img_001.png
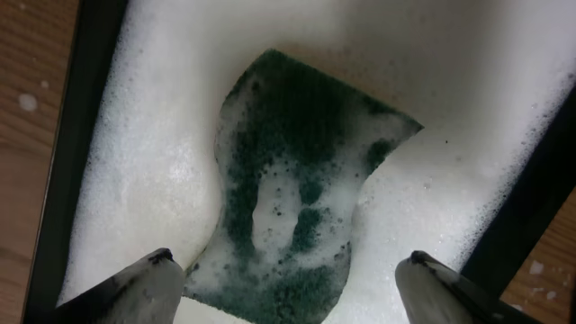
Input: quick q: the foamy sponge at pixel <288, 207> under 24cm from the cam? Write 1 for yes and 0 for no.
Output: 1
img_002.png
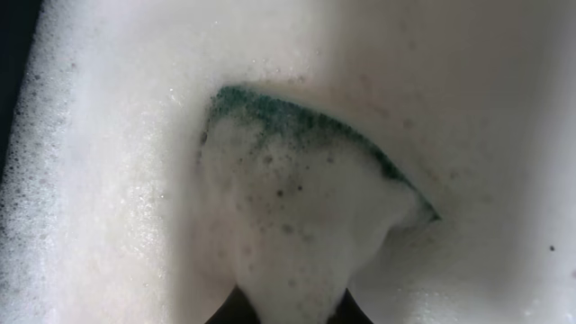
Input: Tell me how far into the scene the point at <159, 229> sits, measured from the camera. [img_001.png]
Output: Close to 15.3cm.
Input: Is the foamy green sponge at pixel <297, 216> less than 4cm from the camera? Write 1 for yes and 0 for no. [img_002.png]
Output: 0
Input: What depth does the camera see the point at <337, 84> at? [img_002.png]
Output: Looks like 8.1cm.
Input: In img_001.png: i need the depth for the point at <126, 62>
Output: The depth is 12.9cm.
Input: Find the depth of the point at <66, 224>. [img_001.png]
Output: 16.0cm.
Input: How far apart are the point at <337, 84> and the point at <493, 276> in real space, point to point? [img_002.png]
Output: About 7.6cm, straight-line.
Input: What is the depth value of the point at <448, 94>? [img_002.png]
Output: Close to 7.9cm.
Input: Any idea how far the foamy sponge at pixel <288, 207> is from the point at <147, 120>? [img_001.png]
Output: Straight line: 7.9cm.
